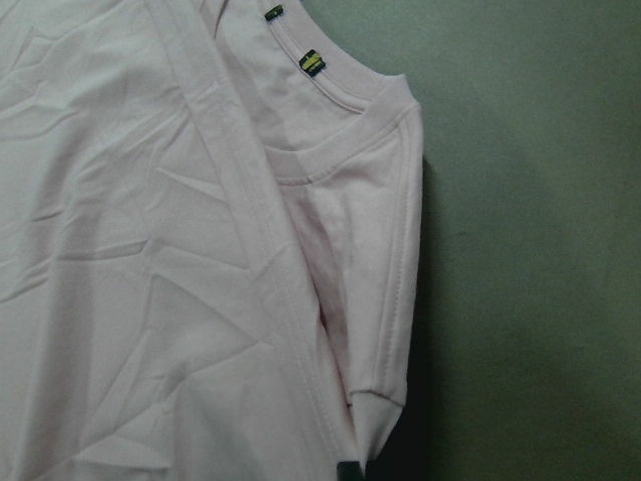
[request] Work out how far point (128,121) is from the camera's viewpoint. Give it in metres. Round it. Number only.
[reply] 0.31
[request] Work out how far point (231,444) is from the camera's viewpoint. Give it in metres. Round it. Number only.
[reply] 0.22
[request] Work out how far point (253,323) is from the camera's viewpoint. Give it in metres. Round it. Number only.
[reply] 0.23
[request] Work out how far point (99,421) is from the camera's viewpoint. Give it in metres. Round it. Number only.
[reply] 0.25
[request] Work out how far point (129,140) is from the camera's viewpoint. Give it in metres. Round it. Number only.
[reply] 0.30
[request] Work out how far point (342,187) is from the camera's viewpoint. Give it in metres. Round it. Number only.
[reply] 0.24
